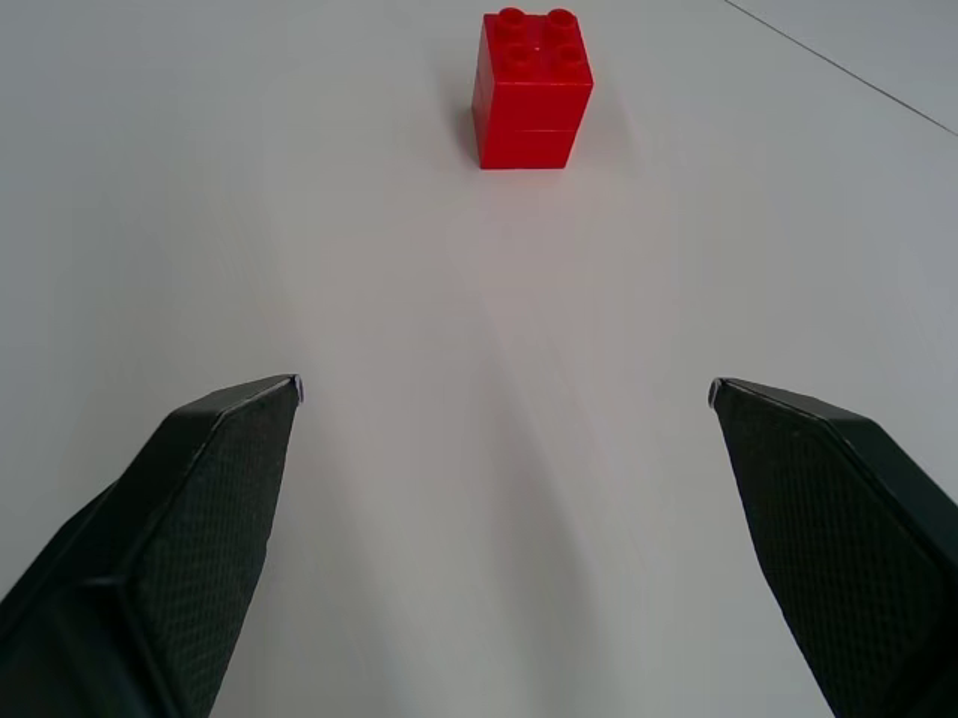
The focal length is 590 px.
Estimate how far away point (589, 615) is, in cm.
13.8
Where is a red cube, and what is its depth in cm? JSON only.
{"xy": [532, 89], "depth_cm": 17.4}
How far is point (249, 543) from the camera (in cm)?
7.9
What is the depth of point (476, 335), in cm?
17.2
